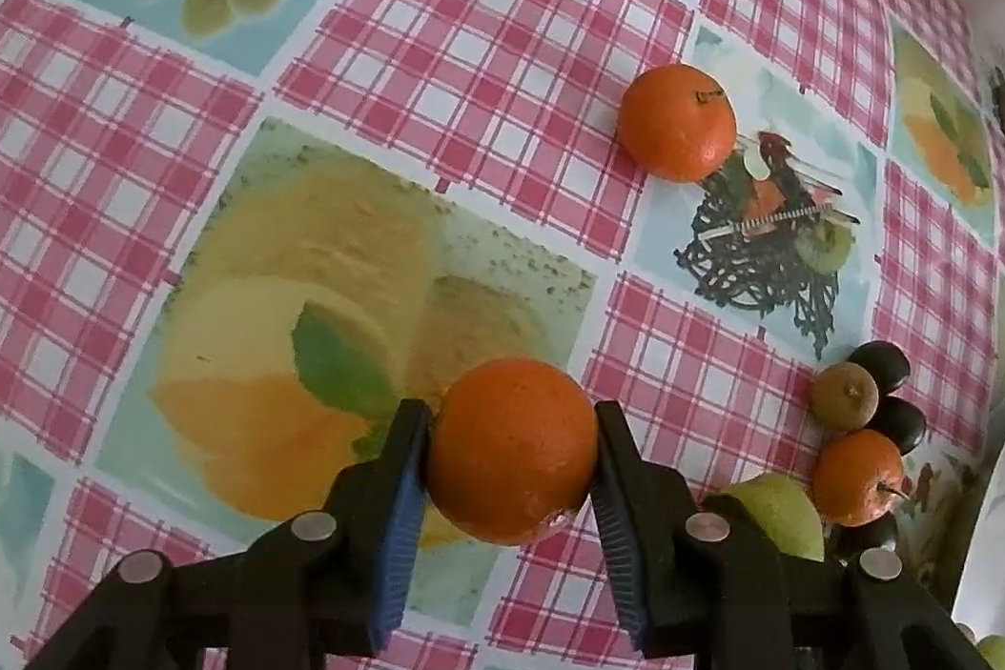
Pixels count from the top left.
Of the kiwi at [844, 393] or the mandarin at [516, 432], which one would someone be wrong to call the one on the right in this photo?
The mandarin.

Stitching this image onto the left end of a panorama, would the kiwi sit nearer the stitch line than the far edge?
Yes.

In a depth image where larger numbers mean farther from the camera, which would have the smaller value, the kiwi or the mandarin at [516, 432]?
The mandarin.

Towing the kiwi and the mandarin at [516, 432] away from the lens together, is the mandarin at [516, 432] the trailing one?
Yes.

